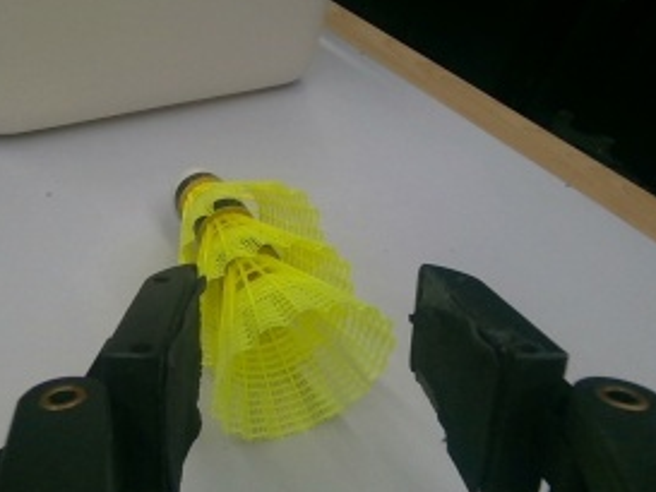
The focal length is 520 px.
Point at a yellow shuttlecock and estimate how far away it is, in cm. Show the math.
Location: (296, 342)
Edges: (263, 184), (313, 424)
Size in the image = sqrt((313 - 263)^2 + (424 - 184)^2) = 245 px
Real size: about 9.6 cm
Depth = focal length * real size / size in the image = 520 * 9.6 / 245 = 20.4 cm
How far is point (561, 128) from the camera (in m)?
1.554
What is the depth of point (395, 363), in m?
0.221
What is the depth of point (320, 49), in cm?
42.9
